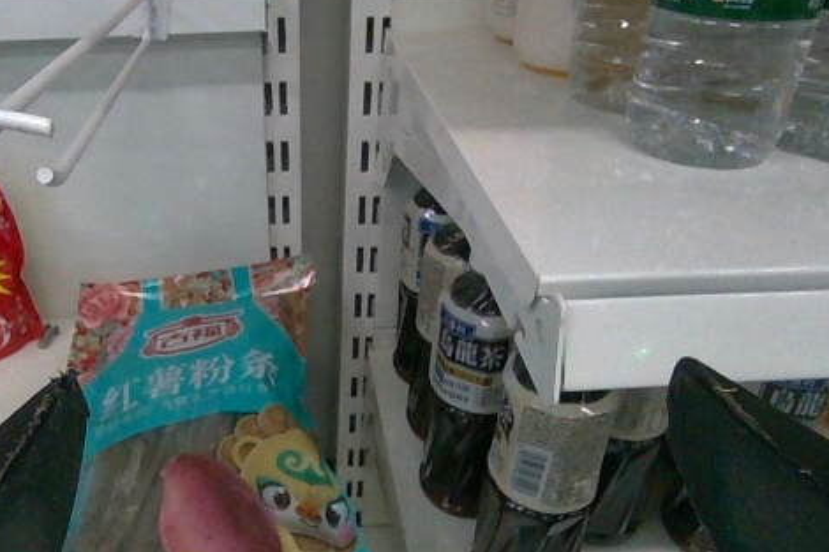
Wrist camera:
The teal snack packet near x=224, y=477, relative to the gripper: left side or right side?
Left
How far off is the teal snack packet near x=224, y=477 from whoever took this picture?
Approximately 40.4 centimeters
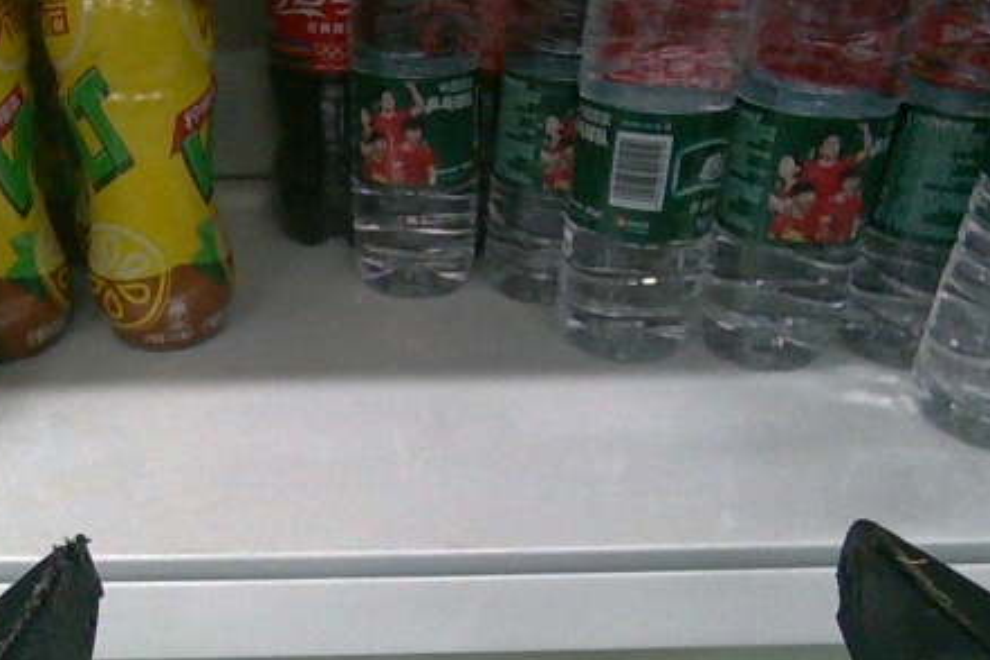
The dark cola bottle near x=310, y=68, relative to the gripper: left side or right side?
Left
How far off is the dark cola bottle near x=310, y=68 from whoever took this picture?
Approximately 45.7 centimeters
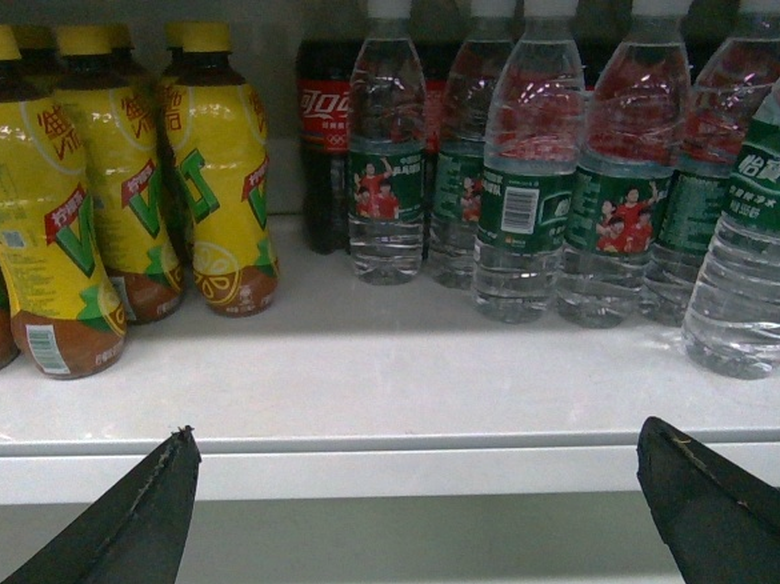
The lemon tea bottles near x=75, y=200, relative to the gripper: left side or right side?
Left
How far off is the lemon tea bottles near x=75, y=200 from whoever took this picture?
Approximately 30.0 centimeters
